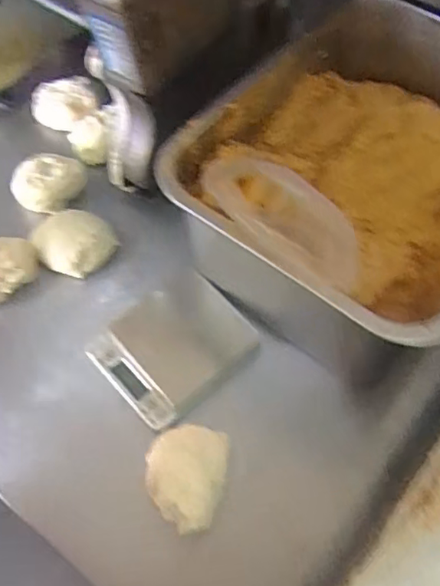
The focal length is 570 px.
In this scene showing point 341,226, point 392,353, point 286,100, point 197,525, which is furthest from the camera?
point 286,100

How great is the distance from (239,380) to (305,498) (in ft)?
0.443

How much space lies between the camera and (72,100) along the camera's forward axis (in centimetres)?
64.9

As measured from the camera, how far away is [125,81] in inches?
18.13

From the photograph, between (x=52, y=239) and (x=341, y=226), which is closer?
(x=341, y=226)

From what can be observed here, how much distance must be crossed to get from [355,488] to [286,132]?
0.350 m

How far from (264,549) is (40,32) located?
597mm

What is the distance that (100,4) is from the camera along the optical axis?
387 mm

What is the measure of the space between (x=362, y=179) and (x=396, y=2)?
0.184m

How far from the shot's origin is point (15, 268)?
0.534 metres

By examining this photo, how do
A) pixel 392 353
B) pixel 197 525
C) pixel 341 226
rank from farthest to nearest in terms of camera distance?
pixel 392 353
pixel 197 525
pixel 341 226

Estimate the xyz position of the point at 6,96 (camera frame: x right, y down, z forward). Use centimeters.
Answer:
(-24.3, -22.5, 65.7)

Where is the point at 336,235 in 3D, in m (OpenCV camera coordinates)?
(0.067, -0.033, 0.326)

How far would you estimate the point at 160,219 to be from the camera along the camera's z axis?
0.589 metres

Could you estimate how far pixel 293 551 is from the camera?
57.7 cm

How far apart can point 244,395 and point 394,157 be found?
0.913ft

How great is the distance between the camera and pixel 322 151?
0.557 metres

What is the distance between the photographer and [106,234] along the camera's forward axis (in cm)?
55.6

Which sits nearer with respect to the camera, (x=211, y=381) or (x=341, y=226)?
(x=341, y=226)

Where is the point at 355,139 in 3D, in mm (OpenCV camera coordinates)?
(135, -153, 562)

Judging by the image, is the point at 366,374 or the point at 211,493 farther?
the point at 366,374

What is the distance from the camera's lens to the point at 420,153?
56.3 centimetres

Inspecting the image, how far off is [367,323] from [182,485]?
0.184m
